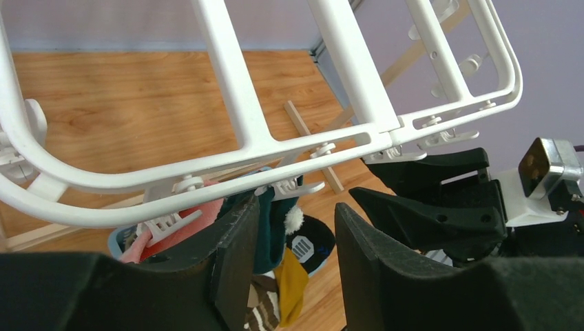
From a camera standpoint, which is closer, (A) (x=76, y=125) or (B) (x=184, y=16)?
(A) (x=76, y=125)

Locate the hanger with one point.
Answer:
(227, 76)

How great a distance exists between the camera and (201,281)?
0.062 meters

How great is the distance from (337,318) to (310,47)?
0.810m

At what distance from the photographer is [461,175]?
0.306 metres

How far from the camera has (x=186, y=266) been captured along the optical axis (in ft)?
0.210

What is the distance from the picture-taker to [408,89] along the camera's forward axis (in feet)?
2.714

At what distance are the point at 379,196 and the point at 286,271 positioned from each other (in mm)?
245

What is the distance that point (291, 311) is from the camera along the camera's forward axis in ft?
1.557

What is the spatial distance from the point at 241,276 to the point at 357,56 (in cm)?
14.5

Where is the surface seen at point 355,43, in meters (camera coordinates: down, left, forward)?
(-0.078, -0.036, 0.186)

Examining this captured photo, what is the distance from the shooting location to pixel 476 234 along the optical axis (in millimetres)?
247

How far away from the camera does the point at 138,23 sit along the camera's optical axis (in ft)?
1.952

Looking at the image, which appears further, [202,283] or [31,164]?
[31,164]

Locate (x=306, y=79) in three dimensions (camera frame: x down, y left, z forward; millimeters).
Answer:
(-268, -27, 896)

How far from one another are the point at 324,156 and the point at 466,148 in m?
0.726

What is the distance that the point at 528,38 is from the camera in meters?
0.609

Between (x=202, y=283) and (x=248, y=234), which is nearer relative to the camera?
(x=202, y=283)
